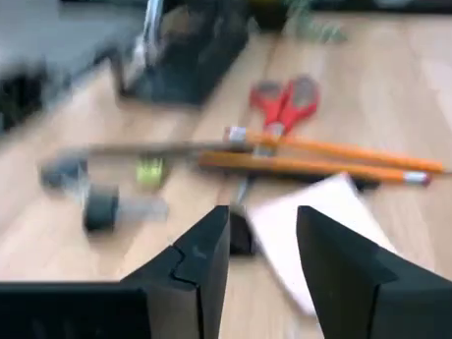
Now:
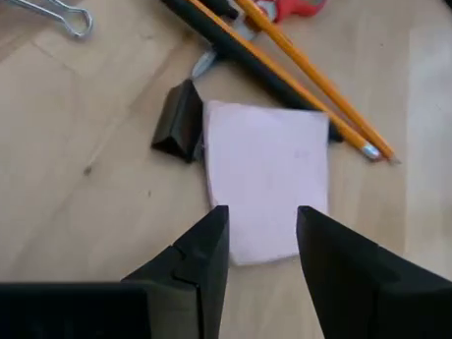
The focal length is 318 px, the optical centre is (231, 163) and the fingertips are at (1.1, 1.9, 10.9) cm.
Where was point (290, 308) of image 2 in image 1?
out of view
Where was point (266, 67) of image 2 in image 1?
[285, 166]
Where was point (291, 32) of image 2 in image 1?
[300, 132]
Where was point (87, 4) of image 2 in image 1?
[163, 196]
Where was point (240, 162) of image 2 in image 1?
[289, 241]
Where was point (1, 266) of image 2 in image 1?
out of view
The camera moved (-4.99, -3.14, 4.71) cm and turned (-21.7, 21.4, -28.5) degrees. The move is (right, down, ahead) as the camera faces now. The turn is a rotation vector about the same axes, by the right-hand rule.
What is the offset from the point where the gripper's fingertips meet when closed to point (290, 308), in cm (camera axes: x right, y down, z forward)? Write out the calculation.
In image 1: out of view, so can't triangulate
Depth: about 14.7 cm
Right of the camera = (x - centre x) * depth / focal length = (290 - 231) * 14.7 / 318 = 2.7 cm
Down from the camera = (y - centre y) * depth / focal length = (308 - 163) * 14.7 / 318 = 6.7 cm
Offset = (right, down, depth) - fingertips = (2.7, 6.7, 14.7) - (1.1, 1.9, 10.9) = (1.6, 4.8, 3.8) cm
Is that point where the fingertips would close? no
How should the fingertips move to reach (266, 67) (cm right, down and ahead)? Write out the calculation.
In image 1: (285, 166)
Lens distortion: small
With the camera's turn undone = (285, 166) rotated by (21.7, -21.4, 28.5) degrees = (191, 41)
Disparity in x = 191 - 266 = -75 px
Pixels from centre = 191 - 231 = -40 px
Depth = (focal length * move right - pixels from centre * move ahead) / disparity = (318 * (-4.99) - (-40) * 4.71) / (-75) = (-1586.82 - (-188.4)) / (-75) = -1398.42 / (-75) = 18.6 cm
Right of the camera = (x - centre x) * depth / focal length = (266 - 231) * 18.6 / 318 = 2.0 cm
Down from the camera = (y - centre y) * depth / focal length = (67 - 163) * 18.6 / 318 = -5.6 cm
Offset = (right, down, depth) - fingertips = (2.0, -5.6, 18.6) - (1.1, 1.9, 10.9) = (0.9, -7.5, 7.7) cm
Is that point where the fingertips would close? no
